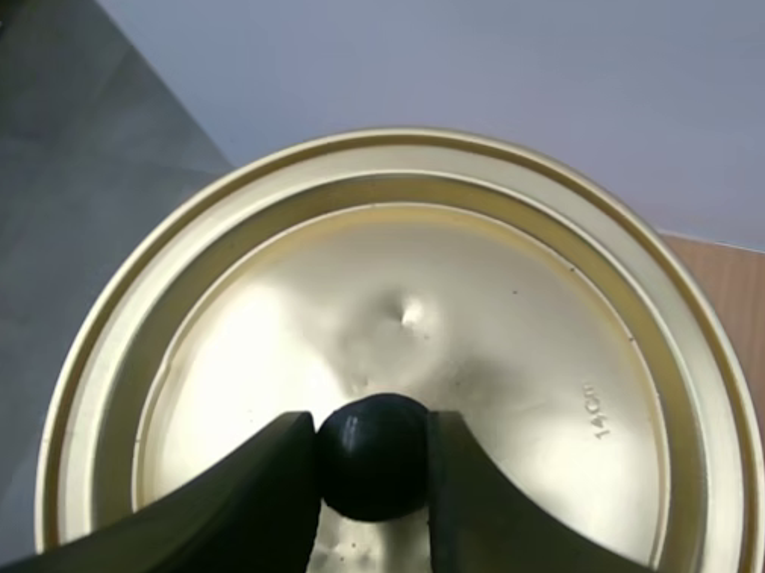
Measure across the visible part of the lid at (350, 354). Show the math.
Real size ≈ 15.3 cm
Opposite edges: (88, 318), (752, 411)
Apparent size = √((752 - 88)² + (411 - 318)²) = 670 px
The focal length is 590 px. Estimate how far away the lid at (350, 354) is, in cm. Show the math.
Distance from the camera = focal length × real size / apparent size = 590 × 15.3 / 670 = 13.5 cm
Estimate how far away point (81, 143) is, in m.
1.499
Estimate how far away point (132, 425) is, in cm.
14.1
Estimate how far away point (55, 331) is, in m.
1.267
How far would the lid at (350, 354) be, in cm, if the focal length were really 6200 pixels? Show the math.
Distance from the camera = focal length × real size / apparent size = 6200 × 15.3 / 670 = 141.6 cm
